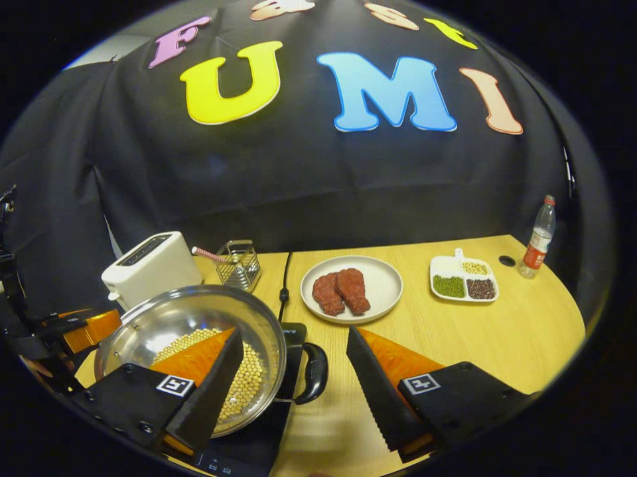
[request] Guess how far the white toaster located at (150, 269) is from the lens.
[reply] approx. 29.9 centimeters
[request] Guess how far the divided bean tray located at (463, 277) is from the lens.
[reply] approx. 38.6 centimeters
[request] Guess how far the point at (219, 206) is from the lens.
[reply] approx. 59.5 centimeters
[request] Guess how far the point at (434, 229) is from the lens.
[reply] approx. 58.2 centimeters
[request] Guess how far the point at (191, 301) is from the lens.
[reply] approx. 26.5 centimeters
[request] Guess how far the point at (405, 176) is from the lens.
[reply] approx. 53.1 centimeters
